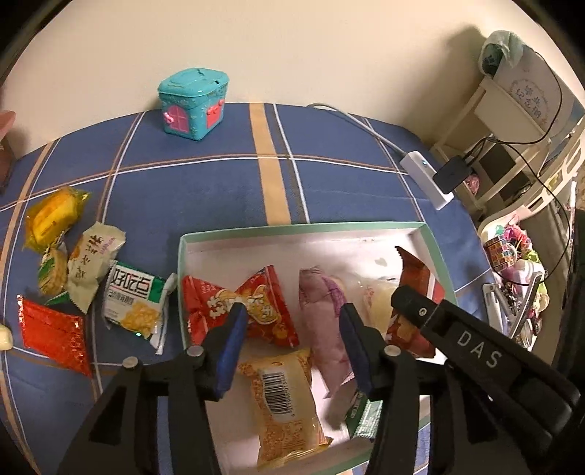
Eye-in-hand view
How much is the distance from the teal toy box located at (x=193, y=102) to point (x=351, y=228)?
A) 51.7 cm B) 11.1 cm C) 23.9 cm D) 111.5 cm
C
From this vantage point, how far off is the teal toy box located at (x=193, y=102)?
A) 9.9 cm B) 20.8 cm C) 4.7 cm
B
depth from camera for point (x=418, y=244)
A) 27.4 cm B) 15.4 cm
A
